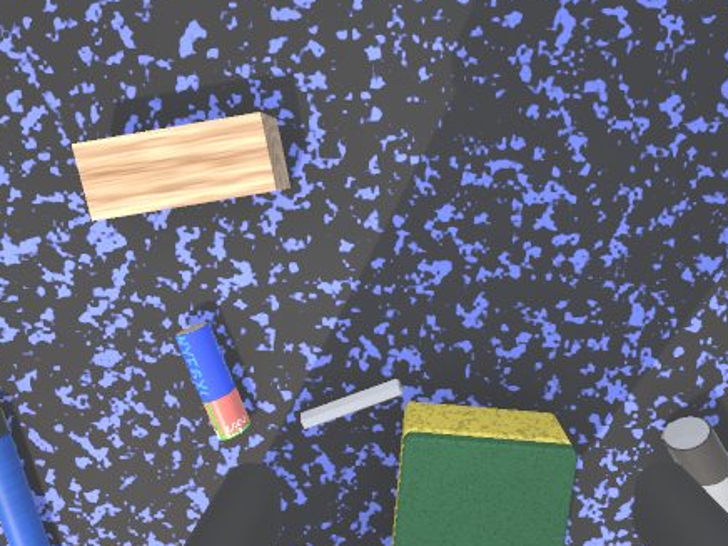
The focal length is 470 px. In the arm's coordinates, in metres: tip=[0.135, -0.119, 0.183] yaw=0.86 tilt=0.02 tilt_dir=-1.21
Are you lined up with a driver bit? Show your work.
Driver bit: pixel (351, 403)
Spot straight below the gripper: (432, 316)
Gap right in the image ≈ -0.036 m
Gap up in the image ≈ -0.038 m
Image right, in the arm's axes = (cos(yaw), sin(yaw)) = (cos(0.86), sin(0.86)) = (0.652, 0.758)
Image up, in the arm's axes = (-sin(yaw), cos(yaw)) = (-0.758, 0.652)
Move = gap right × image right + gap up × image up = -0.036 × (0.652, 0.758) + (-0.038) × (-0.758, 0.652) = (0.005, -0.052) m
Goal = tip + move = (0.135, -0.119) + (0.005, -0.052) = (0.140, -0.171) m
Length of the move = √(0.005² + (-0.052)²) = 0.052 m
Lined up (within 0.02 m)? 0.052 ≥ 0.02, so no
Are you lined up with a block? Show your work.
Block: pixel (182, 166)
Spot straight below the gripper: (432, 316)
Gap right in the image ≈ -0.096 m
Gap up in the image ≈ 0.065 m
Image right, in the arm's axes = (cos(yaw), sin(yaw)) = (cos(0.86), sin(0.86)) = (0.652, 0.758)
Image up, in the arm's axes = (-sin(yaw), cos(yaw)) = (-0.758, 0.652)
Move = gap right × image right + gap up × image up = -0.096 × (0.652, 0.758) + 0.065 × (-0.758, 0.652) = (-0.112, -0.030) m
Goal = tip + move = (0.135, -0.119) + (-0.112, -0.030) = (0.023, -0.149) m
Length of the move = √((-0.112)² + (-0.030)²) = 0.116 m
Lined up (within 0.02 m)? 0.116 ≥ 0.02, so no
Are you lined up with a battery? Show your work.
Battery: pixel (212, 379)
Spot straight below the gripper: (432, 316)
Gap right in the image ≈ -0.093 m
Gap up in the image ≈ -0.024 m
Image right, in the arm's axes = (cos(yaw), sin(yaw)) = (cos(0.86), sin(0.86)) = (0.652, 0.758)
Image up, in the arm's axes = (-sin(yaw), cos(yaw)) = (-0.758, 0.652)
Move = gap right × image right + gap up × image up = -0.093 × (0.652, 0.758) + (-0.024) × (-0.758, 0.652) = (-0.042, -0.086) m
Goal = tip + move = (0.135, -0.119) + (-0.042, -0.086) = (0.093, -0.205) m
Length of the move = √((-0.042)² + (-0.086)²) = 0.096 m
Lined up (within 0.02 m)? 0.096 ≥ 0.02, so no
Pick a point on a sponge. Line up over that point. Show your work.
Sponge: pixel (481, 486)
Spot straight below the gripper: (432, 316)
Gap right in the image ≈ 0.019 m
Gap up in the image ≈ -0.060 m
Image right, in the arm's axes = (cos(yaw), sin(yaw)) = (cos(0.86), sin(0.86)) = (0.652, 0.758)
Image up, in the arm's axes = (-sin(yaw), cos(yaw)) = (-0.758, 0.652)
Move = gap right × image right + gap up × image up = 0.019 × (0.652, 0.758) + (-0.060) × (-0.758, 0.652) = (0.058, -0.025) m
Goal = tip + move = (0.135, -0.119) + (0.058, -0.025) = (0.193, -0.144) m
Length of the move = √(0.058² + (-0.025)²) = 0.063 m
Lined up before moving (within 0.02 m)? 0.063 ≥ 0.02, so no
